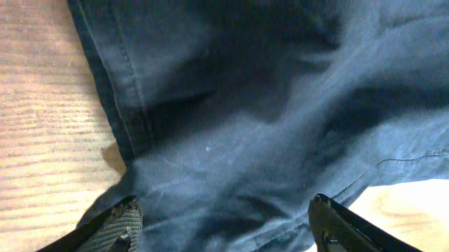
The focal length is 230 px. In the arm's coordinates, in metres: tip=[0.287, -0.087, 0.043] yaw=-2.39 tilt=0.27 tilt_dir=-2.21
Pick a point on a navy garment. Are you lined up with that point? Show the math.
Navy garment: at (275, 99)
Where the gripper would land: (202, 146)
Gap right in the image: about 0.033 m
Gap up in the image: about 0.036 m
Image right, in the arm's axes = (cos(yaw), sin(yaw)) = (cos(-2.39), sin(-2.39)) = (-0.731, -0.683)
Image up, in the arm's axes = (-sin(yaw), cos(yaw)) = (0.683, -0.731)
Move = gap right * image right + gap up * image up = 0.033 * (-0.731, -0.683) + 0.036 * (0.683, -0.731) = (0.000, -0.049) m
Target = tip + move = (0.287, -0.087) + (0.000, -0.049) = (0.287, -0.136) m
Length of the move = sqrt(0.000^2 + (-0.049)^2) = 0.049 m
Lined up (within 0.02 m)? 0.049 >= 0.02, so no
